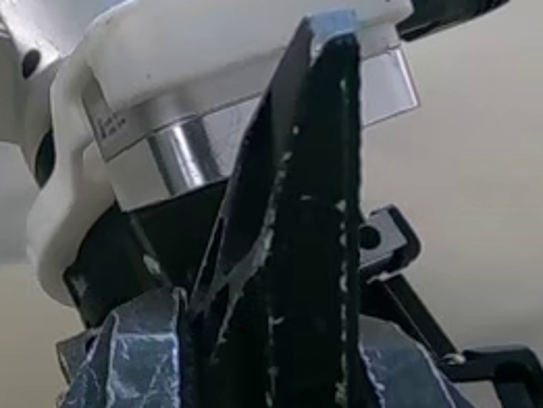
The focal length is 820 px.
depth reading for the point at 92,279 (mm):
157
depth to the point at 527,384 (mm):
132
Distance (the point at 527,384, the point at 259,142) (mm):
80
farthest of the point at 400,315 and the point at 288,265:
point at 400,315
